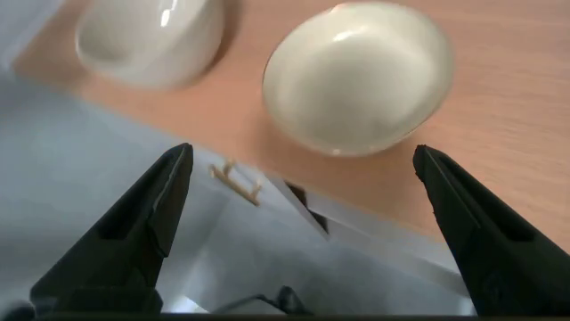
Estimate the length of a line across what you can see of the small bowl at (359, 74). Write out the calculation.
Physical size ≈ 13.6 cm
Edge pixels: (289, 136), (426, 16)
Size in the image = sqrt((426 - 289)^2 + (136 - 16)^2) = 182 px
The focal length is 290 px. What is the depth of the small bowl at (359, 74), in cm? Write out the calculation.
Depth = focal length * physical size / size in the image = 290 * 13.6 / 182 = 21.7 cm
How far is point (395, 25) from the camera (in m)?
0.229
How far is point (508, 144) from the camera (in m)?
0.186
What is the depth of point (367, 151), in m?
0.190
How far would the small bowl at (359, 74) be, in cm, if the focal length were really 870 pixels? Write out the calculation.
Depth = focal length * physical size / size in the image = 870 * 13.6 / 182 = 65.0 cm
